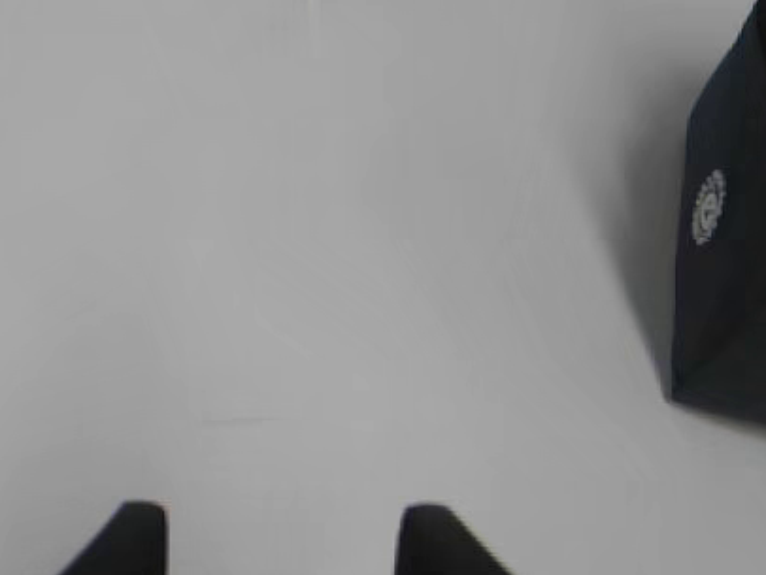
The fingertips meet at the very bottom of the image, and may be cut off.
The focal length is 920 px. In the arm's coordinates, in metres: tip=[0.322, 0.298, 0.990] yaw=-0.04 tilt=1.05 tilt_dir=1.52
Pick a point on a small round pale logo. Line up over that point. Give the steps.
Small round pale logo: pixel (710, 208)
Where the gripper would land: below the picture
Gap right in the picture: about 0.198 m
Gap up in the picture: about 0.249 m
Picture right, in the arm's axes = (cos(yaw), sin(yaw)) = (cos(-0.04), sin(-0.04)) = (0.999, -0.040)
Picture up, in the arm's axes = (-sin(yaw), cos(yaw)) = (0.040, 0.999)
Move = gap right * picture right + gap up * picture up = 0.198 * (0.999, -0.040) + 0.249 * (0.040, 0.999) = (0.208, 0.241) m
Target = tip + move = (0.322, 0.298) + (0.208, 0.241) = (0.530, 0.539) m
Distance to move = sqrt(0.208^2 + 0.241^2) = 0.318 m
Lined up before moving (within 0.02 m)? 0.318 >= 0.02, so no
